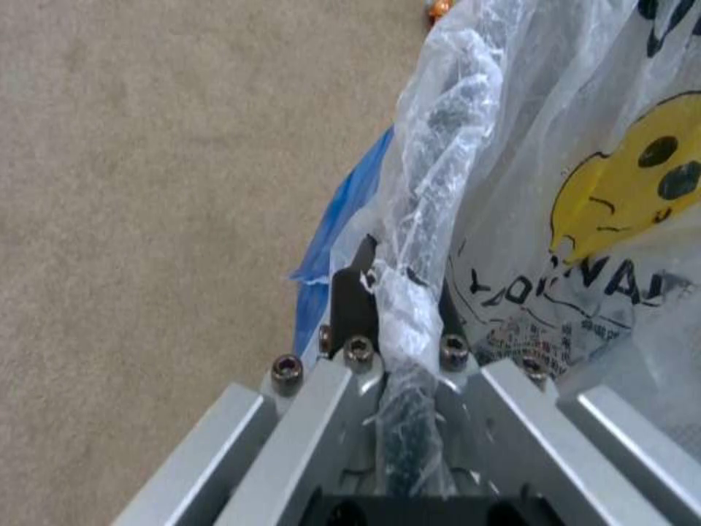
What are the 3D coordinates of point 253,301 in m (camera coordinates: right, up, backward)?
(-0.118, -0.032, -0.434)

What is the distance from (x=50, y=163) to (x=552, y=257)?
0.550 m

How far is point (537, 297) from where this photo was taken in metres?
0.239

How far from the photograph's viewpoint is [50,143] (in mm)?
443

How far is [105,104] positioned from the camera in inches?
18.88

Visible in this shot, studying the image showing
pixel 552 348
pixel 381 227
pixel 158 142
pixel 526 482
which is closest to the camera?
pixel 526 482

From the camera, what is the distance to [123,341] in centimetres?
38.6

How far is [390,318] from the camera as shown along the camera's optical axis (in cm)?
10.0

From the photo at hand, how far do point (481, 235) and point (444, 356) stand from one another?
0.135 metres

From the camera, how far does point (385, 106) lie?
1.945 ft

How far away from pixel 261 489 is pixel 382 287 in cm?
5.4

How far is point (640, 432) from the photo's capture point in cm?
7.2

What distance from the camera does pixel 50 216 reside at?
0.412 metres

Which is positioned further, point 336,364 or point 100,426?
point 100,426

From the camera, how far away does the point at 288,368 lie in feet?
0.317

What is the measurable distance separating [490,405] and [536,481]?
0.052ft

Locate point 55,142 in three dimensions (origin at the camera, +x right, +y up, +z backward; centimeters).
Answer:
(-37.6, 11.9, -44.5)

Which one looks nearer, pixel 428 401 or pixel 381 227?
pixel 428 401

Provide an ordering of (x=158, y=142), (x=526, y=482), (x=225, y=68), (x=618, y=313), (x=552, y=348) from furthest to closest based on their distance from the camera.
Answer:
(x=225, y=68)
(x=158, y=142)
(x=552, y=348)
(x=618, y=313)
(x=526, y=482)

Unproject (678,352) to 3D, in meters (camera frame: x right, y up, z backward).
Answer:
(0.188, -0.037, -0.202)

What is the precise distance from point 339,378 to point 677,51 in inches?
6.60

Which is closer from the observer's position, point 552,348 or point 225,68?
point 552,348

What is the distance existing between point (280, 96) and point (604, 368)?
1.604 feet
